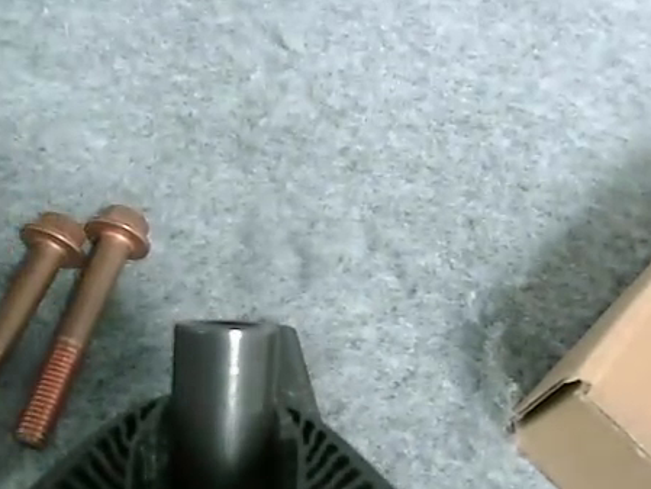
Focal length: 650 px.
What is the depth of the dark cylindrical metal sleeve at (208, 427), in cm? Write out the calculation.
Real size ≈ 1.9 cm
Opposite edges: (167, 427), (275, 429)
Apparent size = √((275 - 167)² + (429 - 427)²) = 108 px
Distance from the camera = focal length × real size / apparent size = 650 × 1.9 / 108 = 11.4 cm
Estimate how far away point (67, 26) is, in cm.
24.6
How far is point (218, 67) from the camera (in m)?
0.248
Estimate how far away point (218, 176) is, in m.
0.222
